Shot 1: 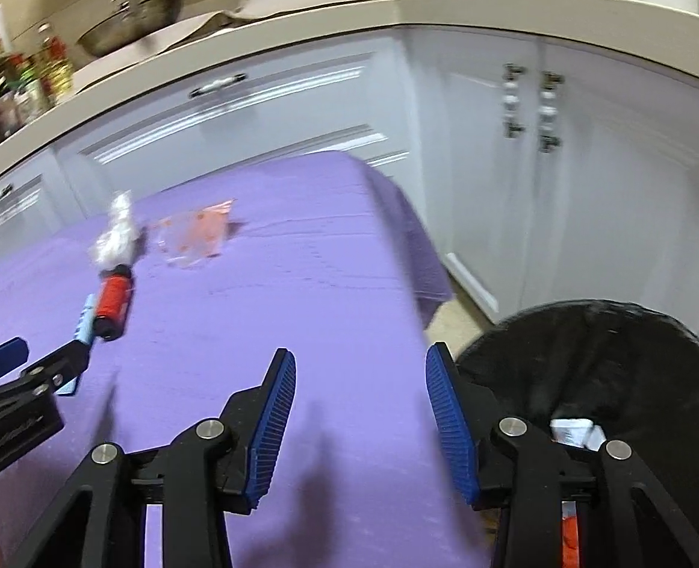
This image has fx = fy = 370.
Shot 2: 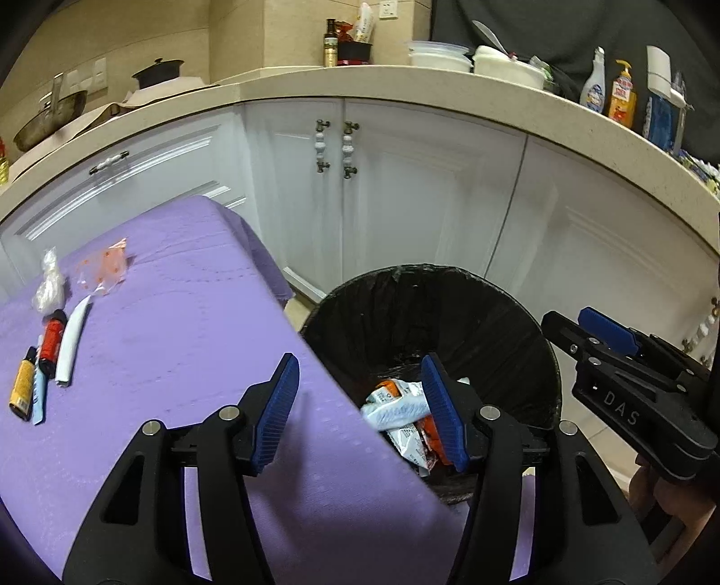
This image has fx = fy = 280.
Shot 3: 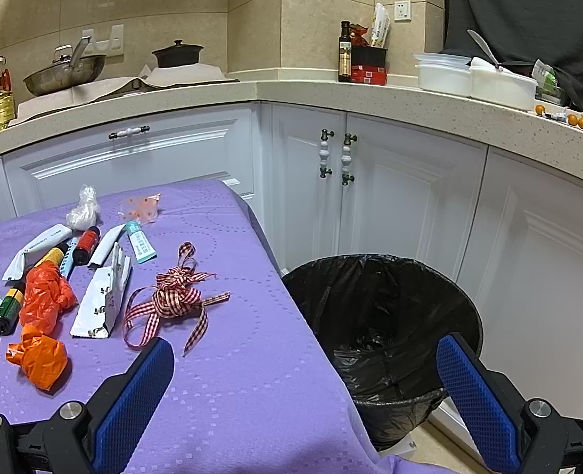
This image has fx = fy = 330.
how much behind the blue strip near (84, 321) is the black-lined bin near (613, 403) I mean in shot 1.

From the camera, the black-lined bin near (613, 403) is more distant than the blue strip near (84, 321) by 0.064 meters.

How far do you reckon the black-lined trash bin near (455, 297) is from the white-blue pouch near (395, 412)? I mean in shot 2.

The direct distance between the black-lined trash bin near (455, 297) and the white-blue pouch near (395, 412) works out to 0.168 meters.

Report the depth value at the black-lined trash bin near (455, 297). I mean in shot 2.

From the look of it, the black-lined trash bin near (455, 297) is 0.355 meters from the camera.

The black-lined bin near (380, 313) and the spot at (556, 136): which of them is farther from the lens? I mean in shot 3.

From the camera's viewpoint, the farther of the black-lined bin near (380, 313) and the spot at (556, 136) is the black-lined bin near (380, 313).

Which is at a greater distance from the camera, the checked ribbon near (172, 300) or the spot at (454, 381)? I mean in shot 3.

Of the checked ribbon near (172, 300) and the spot at (454, 381), the one farther from the camera is the checked ribbon near (172, 300).

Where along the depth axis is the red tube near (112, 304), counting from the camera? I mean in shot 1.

Relative to the camera, the red tube near (112, 304) sits at a depth of 0.234 meters.

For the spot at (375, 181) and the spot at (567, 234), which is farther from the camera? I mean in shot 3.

As for the spot at (375, 181) and the spot at (567, 234), the farther away is the spot at (375, 181).

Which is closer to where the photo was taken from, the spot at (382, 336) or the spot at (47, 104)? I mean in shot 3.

Between the spot at (382, 336) and the spot at (47, 104), the lens is nearest to the spot at (382, 336).

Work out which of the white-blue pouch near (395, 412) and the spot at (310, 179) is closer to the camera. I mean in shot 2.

Of the spot at (310, 179) and the white-blue pouch near (395, 412), the one nearer the lens is the white-blue pouch near (395, 412).

